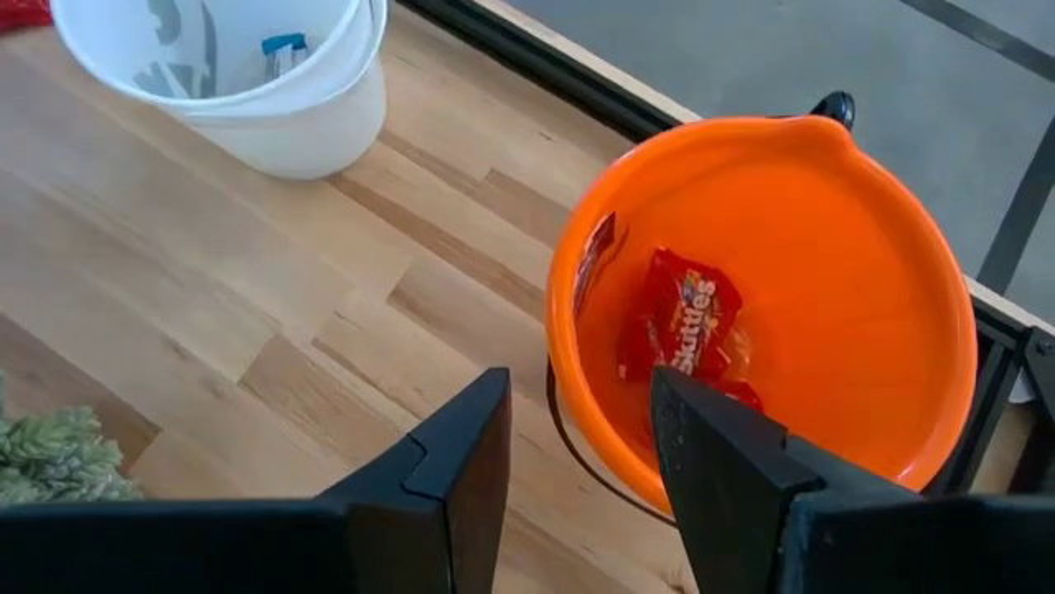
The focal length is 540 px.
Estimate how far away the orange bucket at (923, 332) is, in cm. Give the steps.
Actual span ≈ 17.0 cm
Edges: (547, 330), (967, 289)
Span in the image = √((967 - 547)² + (330 - 289)²) = 422 px
Distance from the camera = focal length × actual span / span in the image = 540 × 17.0 / 422 = 21.8 cm
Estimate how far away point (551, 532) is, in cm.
31.0
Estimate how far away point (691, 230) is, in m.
0.29
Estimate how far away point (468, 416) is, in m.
0.08
